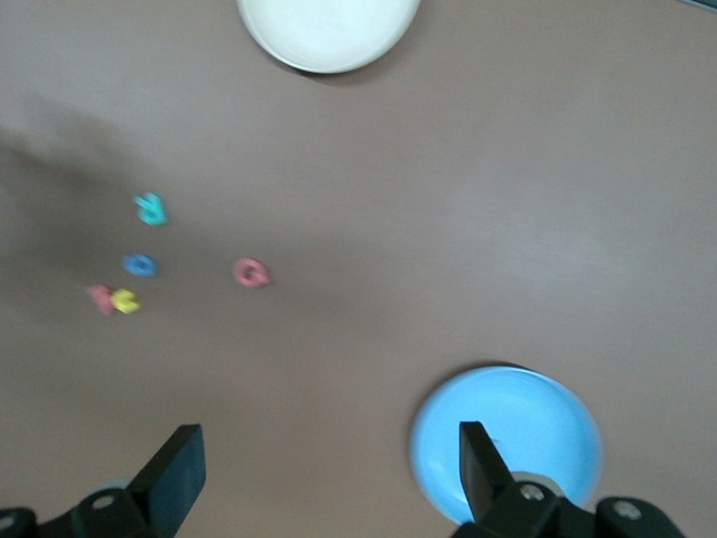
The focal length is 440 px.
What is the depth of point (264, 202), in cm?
51.0
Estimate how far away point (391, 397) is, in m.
0.511
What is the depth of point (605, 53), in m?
0.455
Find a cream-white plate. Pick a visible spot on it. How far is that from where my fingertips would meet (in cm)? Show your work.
Where the fingertips would meet: at (332, 428), depth: about 16.4 cm
Cream-white plate: at (328, 28), depth: about 48.0 cm
Ahead = object depth - fingertip depth = 48.0 - 16.4 = 31.6 cm
Right of the fingertips: about -2.5 cm
Down from the fingertips: about -33.0 cm
Total distance = sqrt(ahead^2 + right^2 + down^2) = sqrt(31.6^2 + (-2.5)^2 + (-33.0)^2) = 45.8 cm
